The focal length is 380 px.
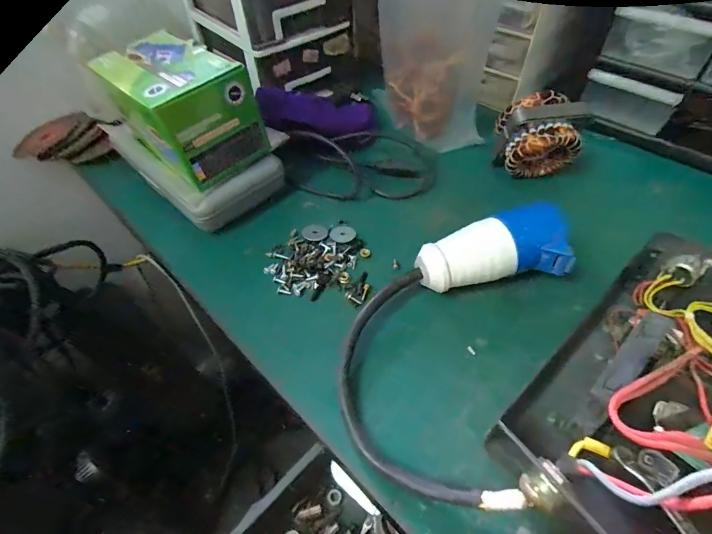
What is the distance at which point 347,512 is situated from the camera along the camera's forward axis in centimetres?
42.5

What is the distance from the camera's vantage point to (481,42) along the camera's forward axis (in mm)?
491

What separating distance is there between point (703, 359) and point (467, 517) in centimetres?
19.2

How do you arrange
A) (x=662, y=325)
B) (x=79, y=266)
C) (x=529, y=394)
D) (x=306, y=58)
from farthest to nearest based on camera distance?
(x=79, y=266) → (x=306, y=58) → (x=529, y=394) → (x=662, y=325)

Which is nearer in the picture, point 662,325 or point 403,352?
point 662,325

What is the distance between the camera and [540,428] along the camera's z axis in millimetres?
287

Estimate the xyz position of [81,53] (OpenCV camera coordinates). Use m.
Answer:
(-0.379, -0.295, 0.517)

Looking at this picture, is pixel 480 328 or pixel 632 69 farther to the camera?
pixel 632 69

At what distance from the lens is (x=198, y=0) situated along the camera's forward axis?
0.62m

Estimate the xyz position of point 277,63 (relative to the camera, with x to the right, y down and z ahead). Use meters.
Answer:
(-0.113, -0.296, 0.544)

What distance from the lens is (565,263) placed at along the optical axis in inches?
13.83

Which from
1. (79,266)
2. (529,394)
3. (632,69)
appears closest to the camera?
(529,394)

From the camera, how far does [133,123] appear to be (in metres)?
0.45

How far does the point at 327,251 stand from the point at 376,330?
11.6 centimetres

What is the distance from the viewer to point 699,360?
0.834 feet

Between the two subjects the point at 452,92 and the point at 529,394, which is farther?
the point at 452,92

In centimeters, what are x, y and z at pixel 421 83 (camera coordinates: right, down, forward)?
(8.9, -24.7, 50.5)

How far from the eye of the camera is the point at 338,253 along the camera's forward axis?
41.1 centimetres

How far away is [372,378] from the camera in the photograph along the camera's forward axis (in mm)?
324

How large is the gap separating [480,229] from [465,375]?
13.6 centimetres

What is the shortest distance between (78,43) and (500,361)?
2.202ft

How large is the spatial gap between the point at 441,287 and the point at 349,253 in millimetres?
111

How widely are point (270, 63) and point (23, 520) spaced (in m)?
0.60
